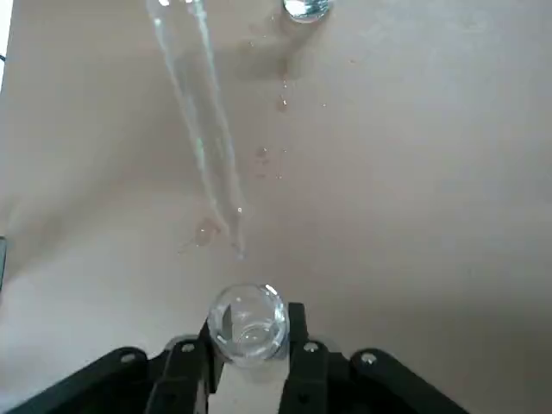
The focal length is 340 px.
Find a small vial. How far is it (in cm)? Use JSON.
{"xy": [247, 321], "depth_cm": 13.3}
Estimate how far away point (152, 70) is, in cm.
39.2
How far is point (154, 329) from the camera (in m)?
0.35
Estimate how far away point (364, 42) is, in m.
0.35
